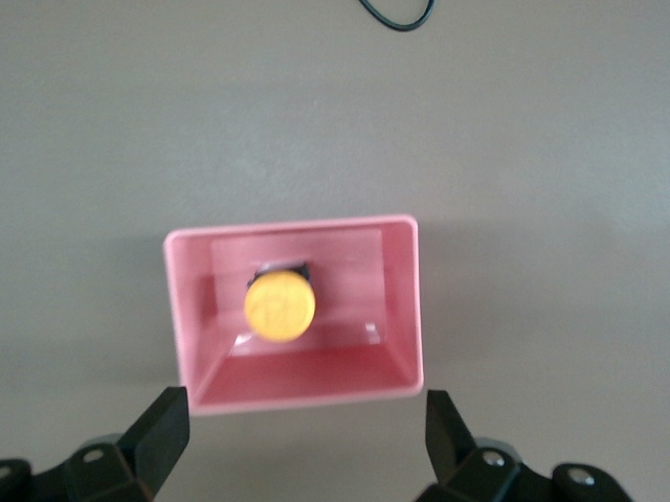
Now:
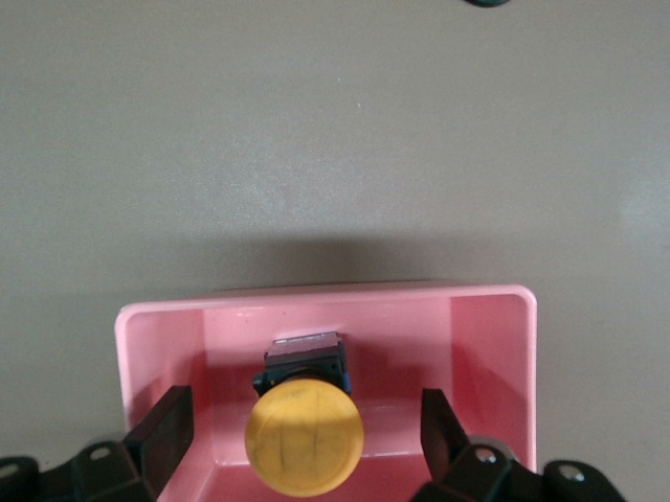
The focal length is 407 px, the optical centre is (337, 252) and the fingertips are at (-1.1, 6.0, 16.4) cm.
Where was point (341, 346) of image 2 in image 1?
[306, 265]
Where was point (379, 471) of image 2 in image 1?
[338, 353]
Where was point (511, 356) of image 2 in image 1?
[406, 262]
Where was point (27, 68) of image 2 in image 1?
[76, 76]
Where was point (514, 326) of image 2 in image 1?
[406, 242]
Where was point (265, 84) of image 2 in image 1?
[249, 88]
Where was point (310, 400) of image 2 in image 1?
[282, 282]
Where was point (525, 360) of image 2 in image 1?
[412, 263]
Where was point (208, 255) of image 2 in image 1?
[213, 209]
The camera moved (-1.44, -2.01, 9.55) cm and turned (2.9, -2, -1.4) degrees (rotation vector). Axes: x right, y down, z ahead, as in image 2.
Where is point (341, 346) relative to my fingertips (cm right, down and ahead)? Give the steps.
In image 1: (306, 265)
Lens distortion: small
With the camera's turn undone = (306, 265) rotated by (-2.9, 2, 1.4) degrees = (320, 285)
Parallax in y = 285 - 346 = -61 px
Pixels from centre = 285 - 252 = 33 px
Depth = (focal length × move down - pixels from centre × move ahead) / parallax = (407 × (-2.01) - 33 × 9.55) / (-61) = (-818.07 - 315.15) / (-61) = -1133.22 / (-61) = 18.6 cm
Right of the camera = (x - centre x) × depth / focal length = (341 - 337) × 18.6 / 407 = 0.2 cm
Down from the camera = (y - centre y) × depth / focal length = (346 - 252) × 18.6 / 407 = 4.3 cm
From the fingertips = (right, down, depth) - fingertips = (0.2, 4.3, 18.6) - (-1.1, 6.0, 16.4) = (1.3, -1.7, 2.2) cm
Would closing now pinch that exact spot? no
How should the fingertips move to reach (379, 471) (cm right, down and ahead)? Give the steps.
In image 1: (338, 353)
Lens distortion: small
With the camera's turn undone = (338, 353) rotated by (-2.9, 2, 1.4) degrees = (350, 375)
Parallax in y = 375 - 471 = -96 px
Pixels from centre = 375 - 252 = 123 px
Depth = (focal length × move down - pixels from centre × move ahead) / parallax = (407 × (-2.01) - 123 × 9.55) / (-96) = (-818.07 - 1174.65) / (-96) = -1992.72 / (-96) = 20.8 cm
Right of the camera ≈ 2.1 cm
Down from the camera ≈ 11.4 cm
From the fingertips = (right, down, depth) - fingertips = (2.1, 11.4, 20.8) - (-1.1, 6.0, 16.4) = (3.2, 5.4, 4.4) cm
Would closing now pinch that exact spot? no
